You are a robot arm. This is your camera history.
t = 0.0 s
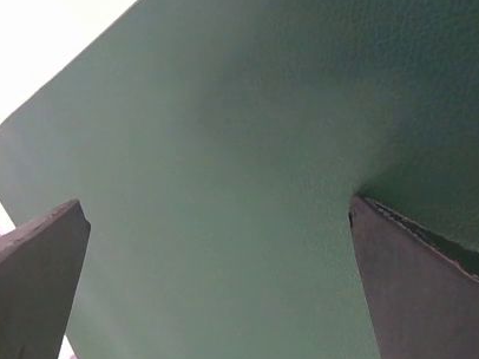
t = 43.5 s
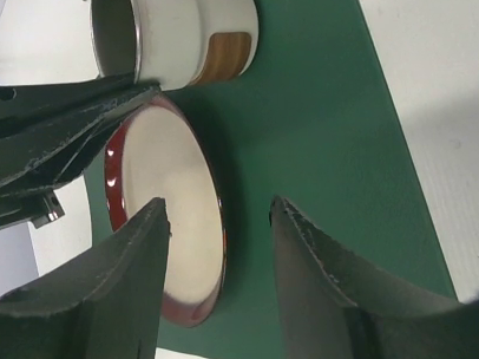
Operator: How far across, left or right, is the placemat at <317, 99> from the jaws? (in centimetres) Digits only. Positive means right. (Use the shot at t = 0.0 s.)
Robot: 3.0
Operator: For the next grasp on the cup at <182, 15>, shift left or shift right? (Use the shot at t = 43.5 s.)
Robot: left
